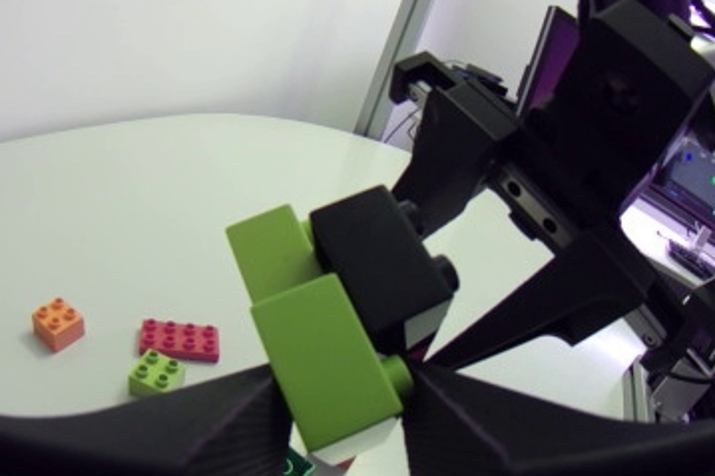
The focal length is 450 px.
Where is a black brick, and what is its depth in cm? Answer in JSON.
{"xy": [381, 265], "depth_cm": 9.9}
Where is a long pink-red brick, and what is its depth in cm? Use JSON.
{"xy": [178, 339], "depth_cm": 33.0}
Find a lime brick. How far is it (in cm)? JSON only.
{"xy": [323, 331], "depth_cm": 9.1}
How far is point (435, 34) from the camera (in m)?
1.745
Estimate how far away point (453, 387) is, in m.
0.081
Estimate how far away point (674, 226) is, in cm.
156.5
